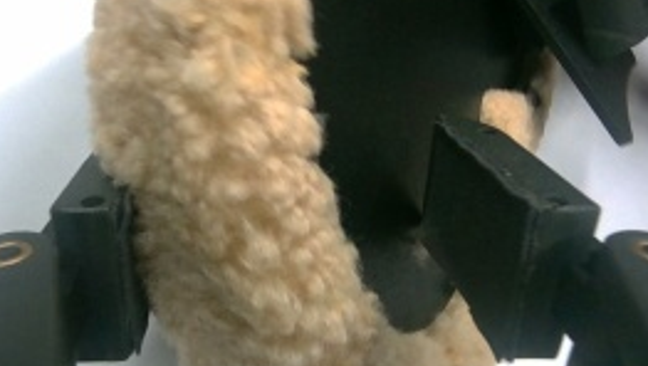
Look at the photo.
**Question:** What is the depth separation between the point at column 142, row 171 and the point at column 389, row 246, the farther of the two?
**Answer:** 1.3 in

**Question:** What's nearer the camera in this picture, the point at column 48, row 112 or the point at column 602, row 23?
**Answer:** The point at column 48, row 112

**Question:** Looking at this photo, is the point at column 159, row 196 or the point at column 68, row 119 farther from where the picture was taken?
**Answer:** The point at column 68, row 119

